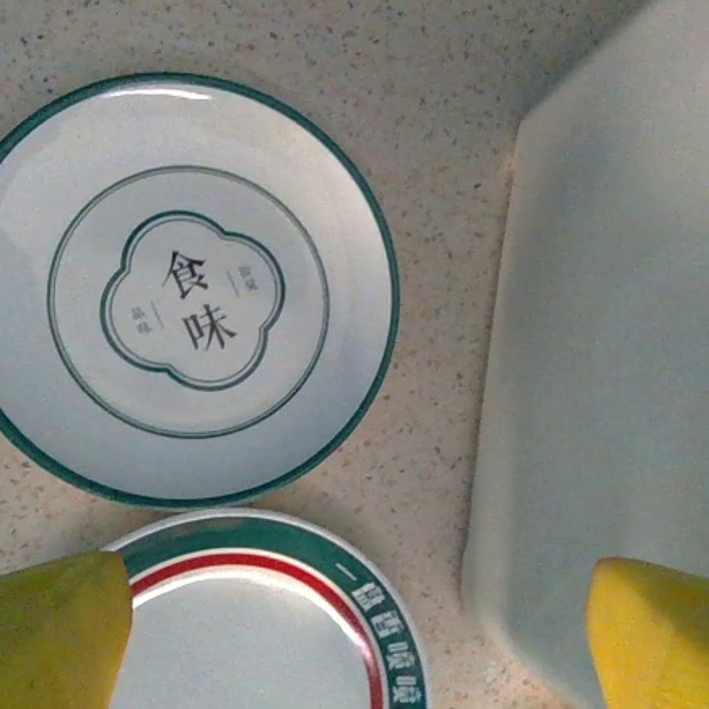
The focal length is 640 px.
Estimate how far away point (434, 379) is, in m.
0.309
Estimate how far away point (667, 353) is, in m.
0.194
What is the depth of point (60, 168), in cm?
26.3
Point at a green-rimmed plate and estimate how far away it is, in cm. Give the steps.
Position in the image: (173, 287)
Edge pixels: (172, 75), (172, 506)
Size in pixels = 506 − 75 = 431 px
Real size ≈ 17.8 cm
Depth = focal length × real size ÷ size in pixels = 640 × 17.8 ÷ 431 = 26.4 cm
